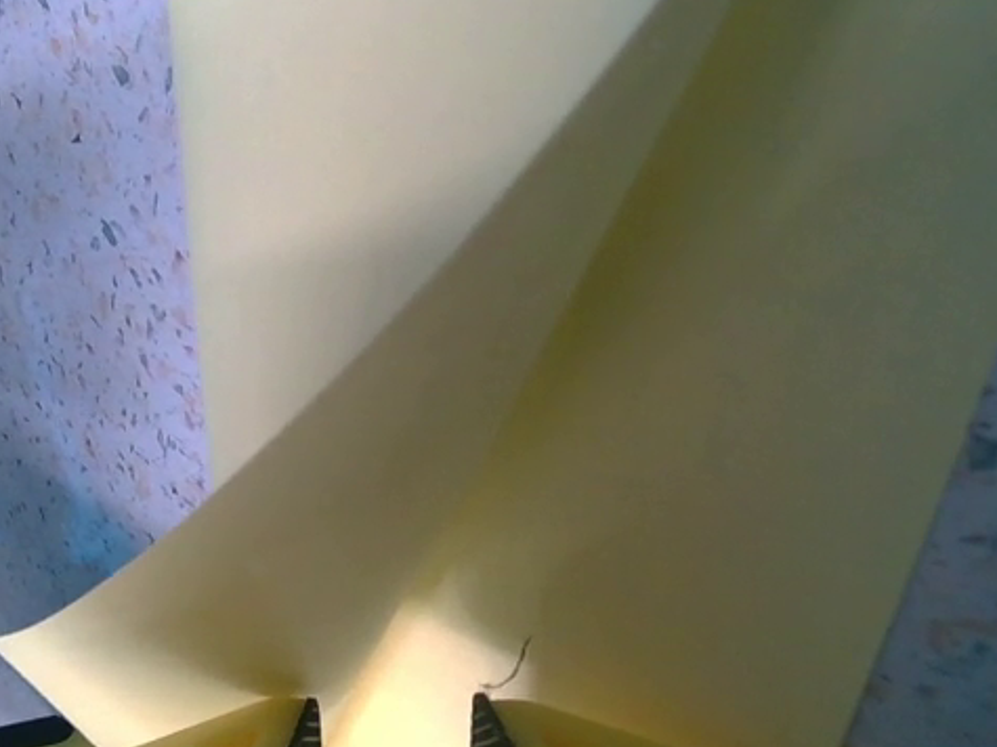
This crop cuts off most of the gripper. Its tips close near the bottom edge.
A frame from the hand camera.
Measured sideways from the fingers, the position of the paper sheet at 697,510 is 0.027 m right.
